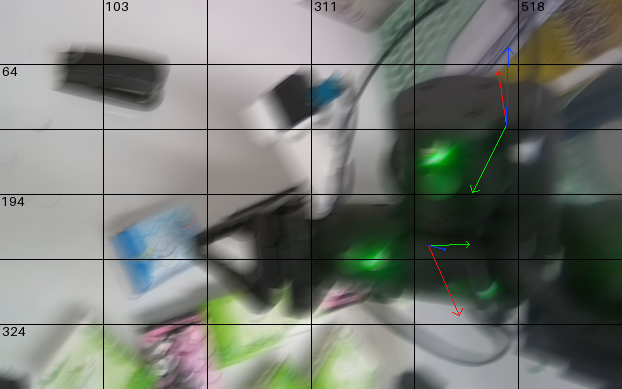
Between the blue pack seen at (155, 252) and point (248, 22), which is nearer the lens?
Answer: The blue pack seen at (155, 252) sits closer.
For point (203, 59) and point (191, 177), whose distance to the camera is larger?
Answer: Point (203, 59) is the more distant one.
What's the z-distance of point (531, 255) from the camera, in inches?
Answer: It's about 8.5 in away.
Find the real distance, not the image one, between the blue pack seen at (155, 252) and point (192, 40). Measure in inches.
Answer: About 11.1 in apart.
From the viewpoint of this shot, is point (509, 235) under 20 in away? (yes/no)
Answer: Yes
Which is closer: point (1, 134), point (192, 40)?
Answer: Looks like point (1, 134).
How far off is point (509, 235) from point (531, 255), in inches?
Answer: Close to 0.5 in.
